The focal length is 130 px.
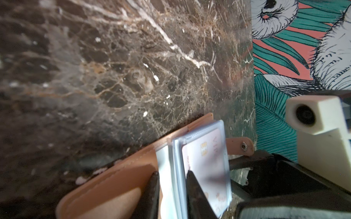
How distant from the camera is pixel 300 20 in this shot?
46.5 cm

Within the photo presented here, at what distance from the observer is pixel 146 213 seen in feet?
0.201

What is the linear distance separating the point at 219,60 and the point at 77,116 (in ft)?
0.696

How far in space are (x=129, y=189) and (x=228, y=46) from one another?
27.2 centimetres

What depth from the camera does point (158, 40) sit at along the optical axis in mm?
106

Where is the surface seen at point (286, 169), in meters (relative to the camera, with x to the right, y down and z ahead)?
(0.125, 0.063, 0.153)

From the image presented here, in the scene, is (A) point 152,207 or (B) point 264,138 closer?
(A) point 152,207

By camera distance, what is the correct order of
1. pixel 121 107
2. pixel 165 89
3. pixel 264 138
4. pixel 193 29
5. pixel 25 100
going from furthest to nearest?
pixel 264 138, pixel 193 29, pixel 165 89, pixel 121 107, pixel 25 100

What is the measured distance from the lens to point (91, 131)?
0.224ft

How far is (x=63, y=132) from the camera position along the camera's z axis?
5.9 cm

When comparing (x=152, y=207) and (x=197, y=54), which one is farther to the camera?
(x=197, y=54)

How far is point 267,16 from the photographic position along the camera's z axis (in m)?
0.519

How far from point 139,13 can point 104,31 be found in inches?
1.30

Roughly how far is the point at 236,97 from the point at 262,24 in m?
0.439

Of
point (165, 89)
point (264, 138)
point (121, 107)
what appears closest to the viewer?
point (121, 107)

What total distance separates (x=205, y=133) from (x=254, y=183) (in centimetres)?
10.2

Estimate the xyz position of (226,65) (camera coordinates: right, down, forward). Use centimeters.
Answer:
(9.6, -7.7, 24.6)

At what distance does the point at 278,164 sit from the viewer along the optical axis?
0.162 meters

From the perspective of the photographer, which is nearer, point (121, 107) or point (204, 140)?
point (121, 107)

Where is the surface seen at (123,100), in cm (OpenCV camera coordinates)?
(-3.4, -0.6, 8.2)

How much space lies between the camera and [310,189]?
0.129m

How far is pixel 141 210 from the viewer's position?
6.2 centimetres

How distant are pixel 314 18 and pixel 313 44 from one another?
3.19 inches
